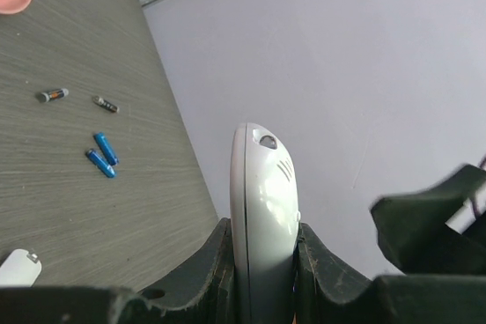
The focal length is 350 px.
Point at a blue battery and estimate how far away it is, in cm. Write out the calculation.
Position in the image: (100, 139)
Endpoints: (97, 134), (115, 163)
Size in pixels = √((115 − 97)² + (163 − 134)²) = 34 px
Physical size ≈ 4.0 cm
Depth = focal length × physical size / size in pixels = 350 × 4.0 / 34 = 41.2 cm
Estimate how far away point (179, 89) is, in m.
0.80
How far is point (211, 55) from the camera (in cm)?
79.0
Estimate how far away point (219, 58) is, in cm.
78.8
